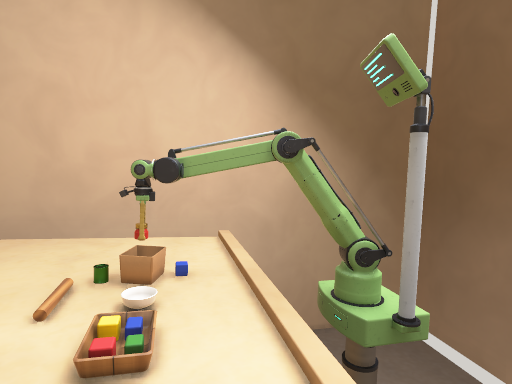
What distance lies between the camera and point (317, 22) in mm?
2613

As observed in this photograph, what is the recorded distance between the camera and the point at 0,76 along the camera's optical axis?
6.944ft

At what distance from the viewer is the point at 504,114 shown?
2.27 metres

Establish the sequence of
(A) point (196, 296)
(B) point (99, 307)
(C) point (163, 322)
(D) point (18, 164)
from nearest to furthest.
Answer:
(C) point (163, 322)
(B) point (99, 307)
(A) point (196, 296)
(D) point (18, 164)

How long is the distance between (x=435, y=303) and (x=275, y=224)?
156.1 centimetres

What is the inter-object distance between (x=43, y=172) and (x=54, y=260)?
3.365ft

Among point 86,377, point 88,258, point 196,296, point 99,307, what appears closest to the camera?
point 86,377

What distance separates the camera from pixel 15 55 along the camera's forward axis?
6.977ft

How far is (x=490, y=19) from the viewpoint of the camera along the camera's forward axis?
7.827ft

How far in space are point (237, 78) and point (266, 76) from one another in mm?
232

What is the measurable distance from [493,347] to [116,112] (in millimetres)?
3138

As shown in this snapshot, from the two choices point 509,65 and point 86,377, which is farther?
point 509,65

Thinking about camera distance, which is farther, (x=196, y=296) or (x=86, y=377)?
(x=196, y=296)

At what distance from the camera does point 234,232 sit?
102.30 inches

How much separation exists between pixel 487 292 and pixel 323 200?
1.95 m

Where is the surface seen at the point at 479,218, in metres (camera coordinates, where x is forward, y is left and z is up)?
(2.438, -1.666, -0.198)

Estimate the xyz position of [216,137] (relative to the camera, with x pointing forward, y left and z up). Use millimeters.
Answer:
(2496, 301, 416)

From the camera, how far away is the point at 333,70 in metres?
2.68

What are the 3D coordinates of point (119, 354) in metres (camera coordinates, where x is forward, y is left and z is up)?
(0.772, 0.322, -0.383)

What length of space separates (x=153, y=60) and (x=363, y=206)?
2056 mm

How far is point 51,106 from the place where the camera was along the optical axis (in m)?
2.20

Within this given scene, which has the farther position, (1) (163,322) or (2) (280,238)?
(2) (280,238)

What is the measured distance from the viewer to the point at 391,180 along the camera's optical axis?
2915mm
